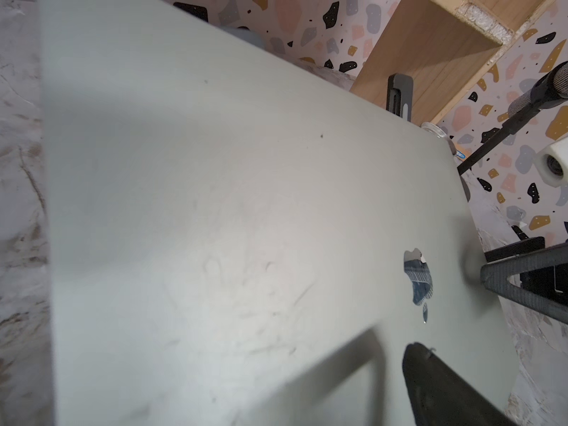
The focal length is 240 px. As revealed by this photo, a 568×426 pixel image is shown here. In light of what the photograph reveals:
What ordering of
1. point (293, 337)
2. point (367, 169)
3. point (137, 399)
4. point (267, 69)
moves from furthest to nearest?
point (367, 169), point (267, 69), point (293, 337), point (137, 399)

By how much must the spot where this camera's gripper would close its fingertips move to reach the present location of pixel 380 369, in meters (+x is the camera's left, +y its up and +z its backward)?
(-0.035, -0.006, -0.001)

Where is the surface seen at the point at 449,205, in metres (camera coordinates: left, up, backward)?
(-0.133, 0.006, -0.185)

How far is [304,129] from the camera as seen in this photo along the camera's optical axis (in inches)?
4.26

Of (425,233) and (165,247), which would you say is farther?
(425,233)

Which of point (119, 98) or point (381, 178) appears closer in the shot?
point (119, 98)

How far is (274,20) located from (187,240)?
1.834ft

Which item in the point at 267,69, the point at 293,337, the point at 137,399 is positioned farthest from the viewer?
the point at 267,69

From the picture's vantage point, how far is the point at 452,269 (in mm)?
160

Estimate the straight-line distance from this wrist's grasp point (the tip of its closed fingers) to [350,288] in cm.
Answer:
3.3

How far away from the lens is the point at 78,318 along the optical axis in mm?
54

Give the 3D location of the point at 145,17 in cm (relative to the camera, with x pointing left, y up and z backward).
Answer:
(4.3, 5.8, -8.0)

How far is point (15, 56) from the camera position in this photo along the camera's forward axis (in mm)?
269

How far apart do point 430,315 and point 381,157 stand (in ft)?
0.296

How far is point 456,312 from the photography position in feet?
0.480

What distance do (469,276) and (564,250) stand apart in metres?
0.054

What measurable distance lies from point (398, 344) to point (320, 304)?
1.97 inches

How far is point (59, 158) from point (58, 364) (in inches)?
1.66

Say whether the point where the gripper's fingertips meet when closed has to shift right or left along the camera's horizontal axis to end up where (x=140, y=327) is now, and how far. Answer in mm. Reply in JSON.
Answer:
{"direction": "left", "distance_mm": 40}

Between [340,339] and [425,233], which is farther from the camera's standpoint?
[425,233]

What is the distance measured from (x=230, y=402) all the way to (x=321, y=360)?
3.2cm

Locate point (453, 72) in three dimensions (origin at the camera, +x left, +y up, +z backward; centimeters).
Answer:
(-21.4, 16.6, -29.7)

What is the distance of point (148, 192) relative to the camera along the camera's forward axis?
2.56 inches

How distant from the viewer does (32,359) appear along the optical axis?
15.8 centimetres

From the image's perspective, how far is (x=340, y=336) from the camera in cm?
8.7

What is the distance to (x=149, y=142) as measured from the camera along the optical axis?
2.71 inches

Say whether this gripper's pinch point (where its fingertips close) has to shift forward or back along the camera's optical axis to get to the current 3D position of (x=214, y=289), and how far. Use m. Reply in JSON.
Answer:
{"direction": "back", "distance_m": 0.025}
